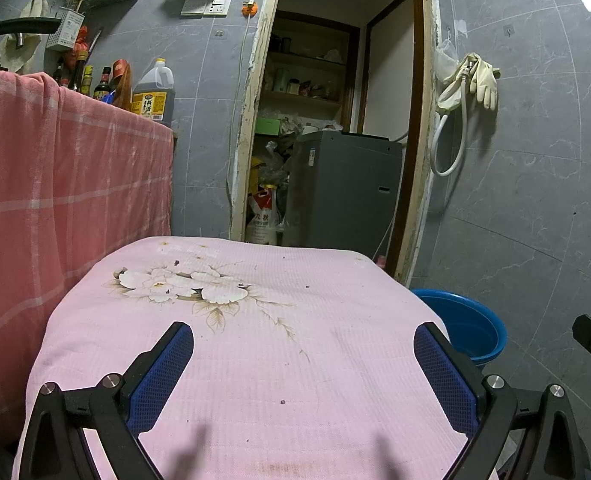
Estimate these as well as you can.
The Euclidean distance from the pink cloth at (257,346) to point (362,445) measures 4.5 inches.
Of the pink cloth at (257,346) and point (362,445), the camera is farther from the pink cloth at (257,346).
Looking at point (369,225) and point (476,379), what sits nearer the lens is point (476,379).
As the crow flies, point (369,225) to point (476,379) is 54.6 inches.
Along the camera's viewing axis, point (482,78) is 24.5 inches out.
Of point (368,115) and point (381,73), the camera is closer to point (381,73).
